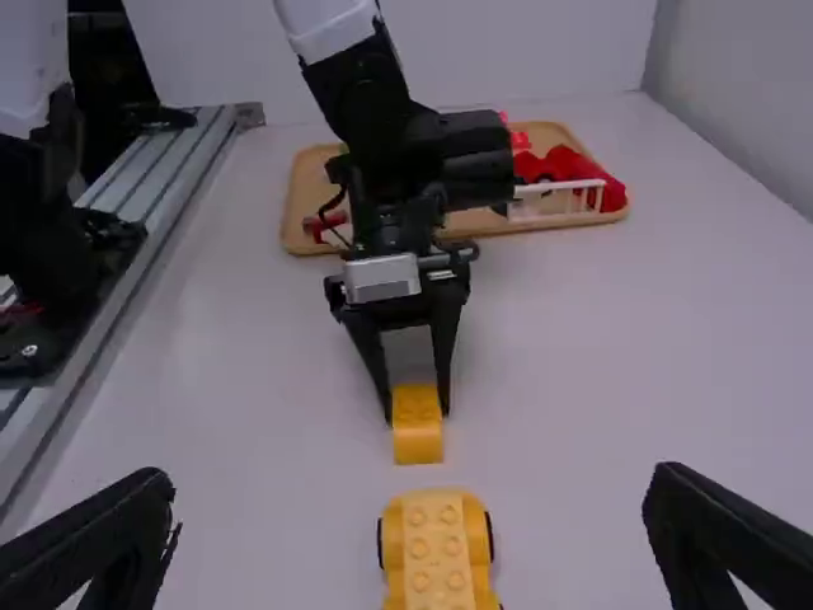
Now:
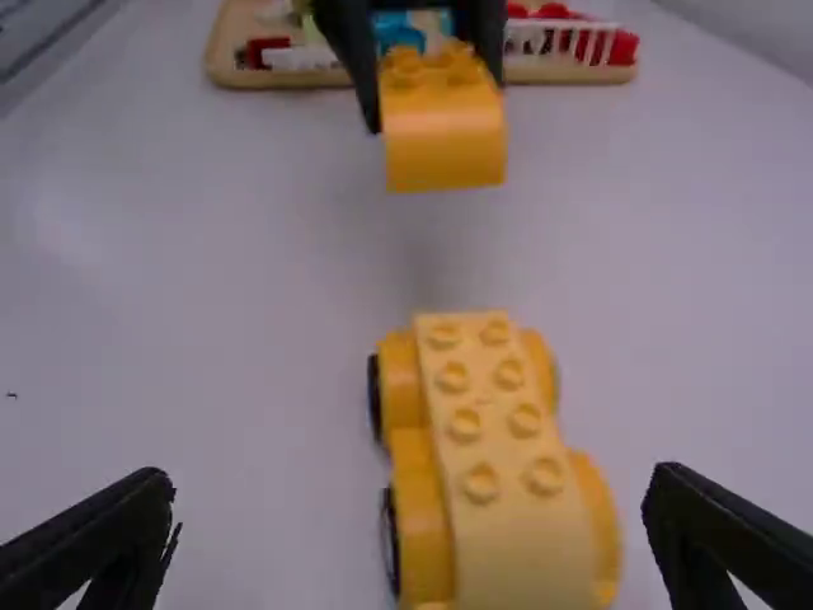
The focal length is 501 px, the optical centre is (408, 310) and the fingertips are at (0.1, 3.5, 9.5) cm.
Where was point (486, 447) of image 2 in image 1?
[430, 596]
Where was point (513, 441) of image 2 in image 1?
[446, 592]
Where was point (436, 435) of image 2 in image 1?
[405, 583]
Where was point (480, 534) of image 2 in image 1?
out of view
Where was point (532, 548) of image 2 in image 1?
out of view
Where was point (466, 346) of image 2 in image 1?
[429, 525]
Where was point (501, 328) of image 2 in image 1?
[453, 511]
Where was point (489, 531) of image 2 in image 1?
out of view
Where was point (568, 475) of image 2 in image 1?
out of view
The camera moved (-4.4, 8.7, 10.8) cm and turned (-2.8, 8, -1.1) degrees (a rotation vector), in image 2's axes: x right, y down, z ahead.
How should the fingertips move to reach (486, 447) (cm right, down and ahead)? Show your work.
Match in image 1: (430, 596)
Lens distortion: small
Without the rotation = (430, 596) rotated by (2.8, -8, 1.1) degrees = (355, 565)
Shift in x = 355 - 486 = -131 px
Pixels from centre = 355 - 408 = -53 px
Depth = (focal length × move right - pixels from centre × move ahead) / shift = (501 × (-4.4) - (-53) × 10.8) / (-131) = (-2204.4 - (-572.4)) / (-131) = -1632 / (-131) = 12.5 cm
Right of the camera = (x - centre x) × depth / focal length = (486 - 408) × 12.5 / 501 = 1.9 cm
Down from the camera = (y - centre y) × depth / focal length = (447 - 310) × 12.5 / 501 = 3.4 cm
Offset = (right, down, depth) - fingertips = (1.9, 3.4, 12.5) - (0.1, 3.5, 9.5) = (1.8, -0.1, 3.0) cm
Between the fingers? no
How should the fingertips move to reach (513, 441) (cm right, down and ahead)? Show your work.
Match in image 1: (446, 592)
Lens distortion: small
Without the rotation = (446, 592) rotated by (2.8, -8, 1.1) degrees = (371, 561)
Shift in x = 371 - 513 = -142 px
Pixels from centre = 371 - 408 = -37 px
Depth = (focal length × move right - pixels from centre × move ahead) / shift = (501 × (-4.4) - (-37) × 10.8) / (-142) = (-2204.4 - (-399.6)) / (-142) = -1804.8 / (-142) = 12.7 cm
Right of the camera = (x - centre x) × depth / focal length = (513 - 408) × 12.7 / 501 = 2.7 cm
Down from the camera = (y - centre y) × depth / focal length = (441 - 310) × 12.7 / 501 = 3.3 cm
Offset = (right, down, depth) - fingertips = (2.7, 3.3, 12.7) - (0.1, 3.5, 9.5) = (2.6, -0.2, 3.2) cm
Between the fingers? no
